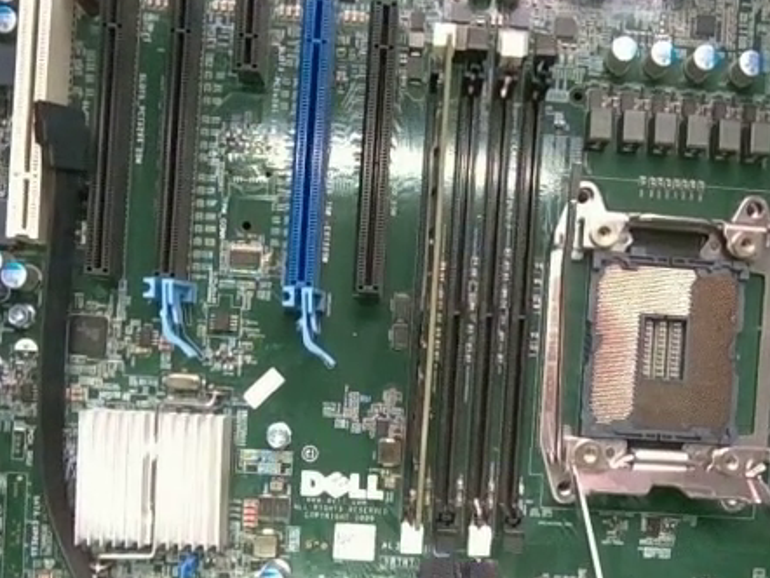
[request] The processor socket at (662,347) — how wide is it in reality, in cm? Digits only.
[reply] 4.8
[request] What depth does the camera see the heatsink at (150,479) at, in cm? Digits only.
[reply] 20.9
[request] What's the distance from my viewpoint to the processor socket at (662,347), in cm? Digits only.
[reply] 22.1
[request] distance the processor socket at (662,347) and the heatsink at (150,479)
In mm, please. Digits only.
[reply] 166
